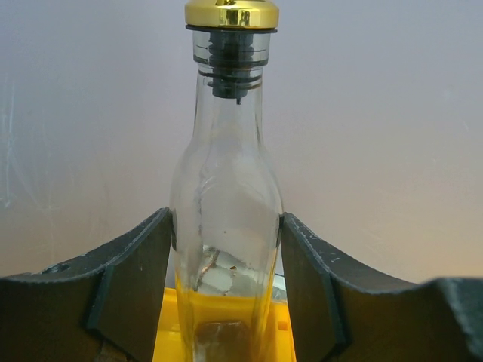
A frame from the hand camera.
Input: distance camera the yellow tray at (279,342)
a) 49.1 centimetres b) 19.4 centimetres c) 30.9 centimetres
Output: b
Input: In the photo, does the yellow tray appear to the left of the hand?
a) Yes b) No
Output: b
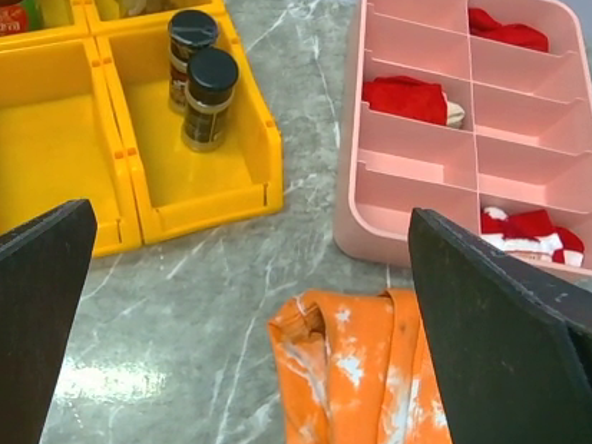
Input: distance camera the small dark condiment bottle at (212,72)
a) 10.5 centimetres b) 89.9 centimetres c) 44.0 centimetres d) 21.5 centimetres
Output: c
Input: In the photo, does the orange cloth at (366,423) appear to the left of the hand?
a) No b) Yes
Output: a
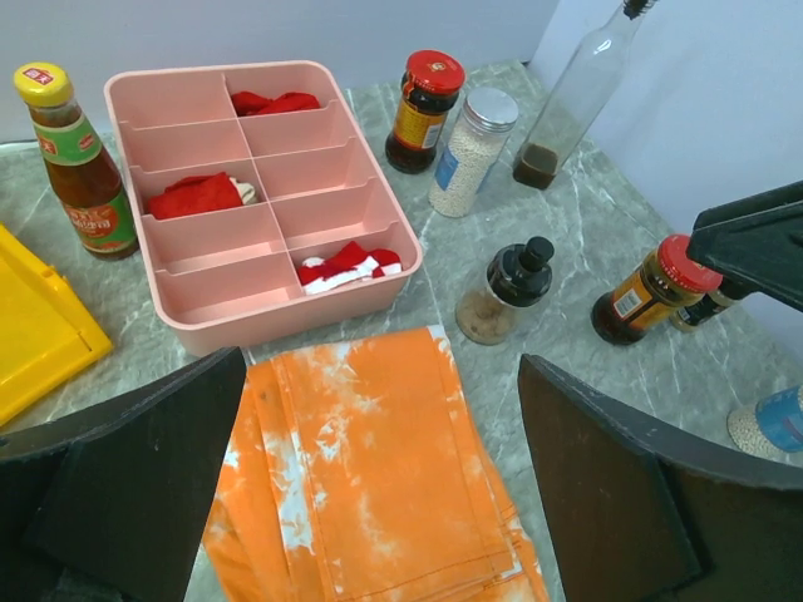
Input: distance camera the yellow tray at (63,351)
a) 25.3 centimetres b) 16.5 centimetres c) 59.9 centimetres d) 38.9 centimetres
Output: d
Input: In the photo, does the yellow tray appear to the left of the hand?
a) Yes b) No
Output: a
